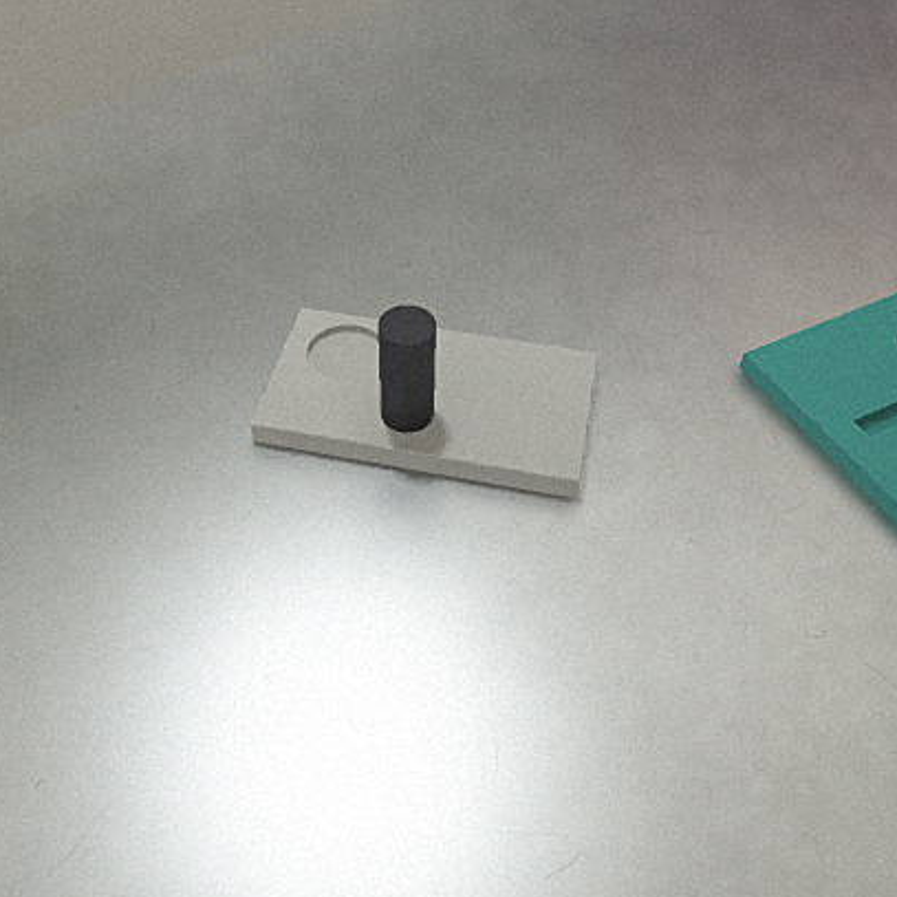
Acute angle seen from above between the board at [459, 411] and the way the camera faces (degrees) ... 81
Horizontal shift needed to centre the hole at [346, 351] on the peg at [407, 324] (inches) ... 1.6
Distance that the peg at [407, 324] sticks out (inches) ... 1.8
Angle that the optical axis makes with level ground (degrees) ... 50
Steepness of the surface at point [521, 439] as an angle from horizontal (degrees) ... 0
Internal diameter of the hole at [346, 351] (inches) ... 1.3
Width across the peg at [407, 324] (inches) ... 0.8
